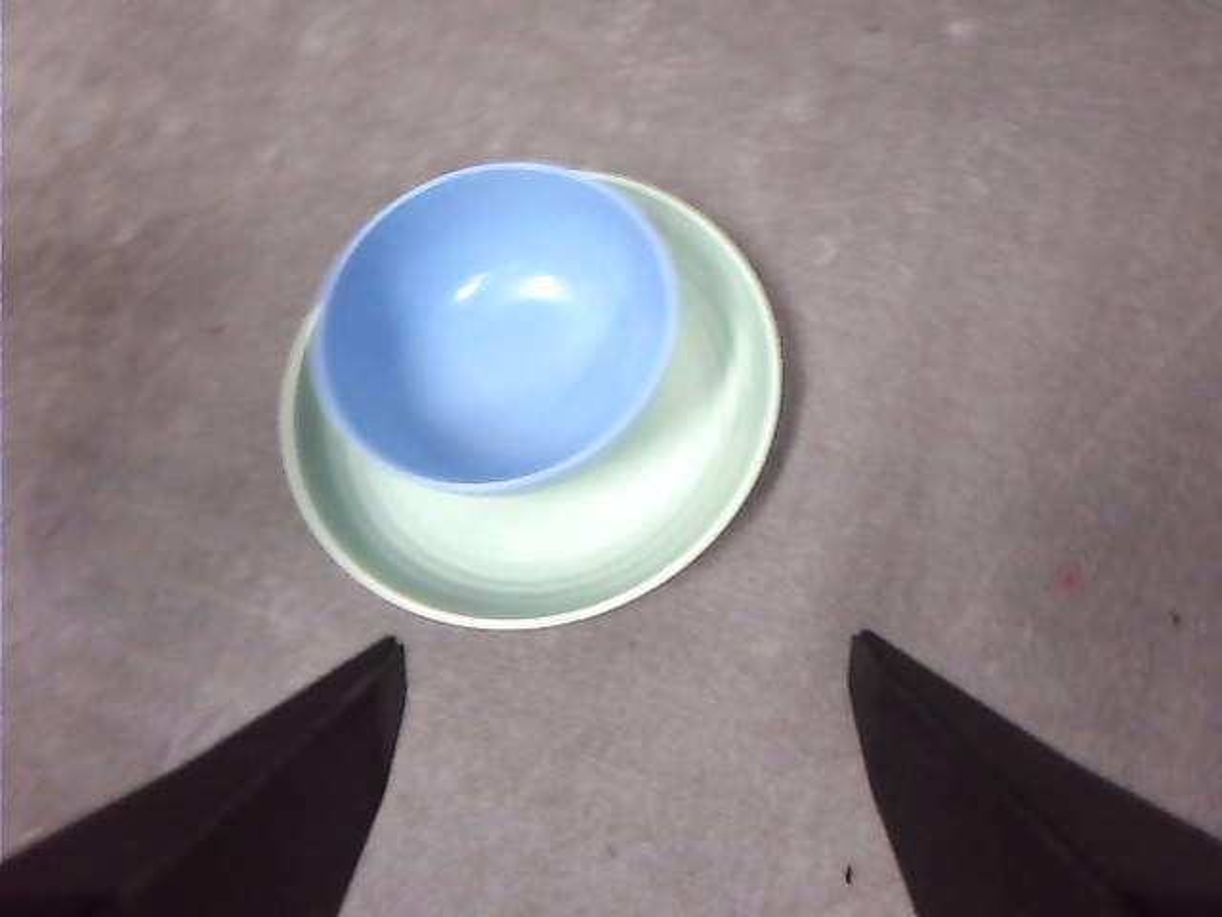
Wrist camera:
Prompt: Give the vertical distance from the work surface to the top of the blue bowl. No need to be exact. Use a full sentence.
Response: Measured up from the work surface, the highest point of the blue bowl is at 5 cm.

